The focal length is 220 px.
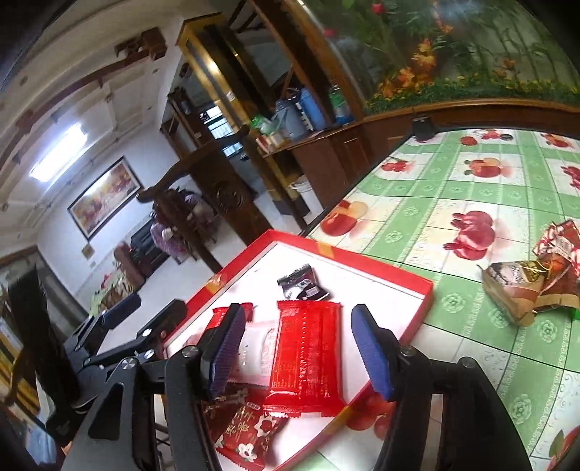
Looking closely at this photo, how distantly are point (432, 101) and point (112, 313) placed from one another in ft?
4.721

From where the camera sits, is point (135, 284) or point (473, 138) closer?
point (473, 138)

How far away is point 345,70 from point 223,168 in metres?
1.108

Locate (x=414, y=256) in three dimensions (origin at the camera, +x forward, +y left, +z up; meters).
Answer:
(0.223, -0.131, -0.008)

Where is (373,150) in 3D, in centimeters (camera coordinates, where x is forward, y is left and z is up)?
(132.7, -51.9, 66.5)

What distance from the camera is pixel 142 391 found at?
0.054 metres

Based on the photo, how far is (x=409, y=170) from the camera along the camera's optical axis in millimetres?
375

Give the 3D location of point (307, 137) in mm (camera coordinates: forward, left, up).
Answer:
(1490, -87, 817)

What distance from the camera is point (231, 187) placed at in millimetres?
689

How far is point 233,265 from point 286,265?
0.086 m

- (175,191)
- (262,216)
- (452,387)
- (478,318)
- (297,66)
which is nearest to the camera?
(452,387)

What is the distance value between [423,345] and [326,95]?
5.412 feet

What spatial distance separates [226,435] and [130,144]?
5.529 meters

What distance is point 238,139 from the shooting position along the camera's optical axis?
0.689 meters

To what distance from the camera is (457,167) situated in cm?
30.1

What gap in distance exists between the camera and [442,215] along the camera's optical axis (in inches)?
9.56

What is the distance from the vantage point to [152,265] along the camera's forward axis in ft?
12.091

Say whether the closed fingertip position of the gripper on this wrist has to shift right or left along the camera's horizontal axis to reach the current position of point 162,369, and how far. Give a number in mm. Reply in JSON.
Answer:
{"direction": "left", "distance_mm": 54}

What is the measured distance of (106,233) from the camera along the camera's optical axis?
11.242 feet

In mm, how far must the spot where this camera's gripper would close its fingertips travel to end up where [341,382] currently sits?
78

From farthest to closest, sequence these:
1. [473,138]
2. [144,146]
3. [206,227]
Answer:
[144,146], [206,227], [473,138]

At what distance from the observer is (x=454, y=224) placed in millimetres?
221

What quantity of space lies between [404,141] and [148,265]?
176.65 inches

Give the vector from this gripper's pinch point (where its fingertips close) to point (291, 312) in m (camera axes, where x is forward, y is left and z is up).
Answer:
(0.080, 0.005, -0.024)

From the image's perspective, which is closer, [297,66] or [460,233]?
[460,233]

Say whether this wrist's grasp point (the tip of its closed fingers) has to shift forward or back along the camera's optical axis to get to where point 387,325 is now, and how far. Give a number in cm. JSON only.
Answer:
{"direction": "forward", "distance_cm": 4.4}

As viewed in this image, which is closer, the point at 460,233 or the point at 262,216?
the point at 460,233
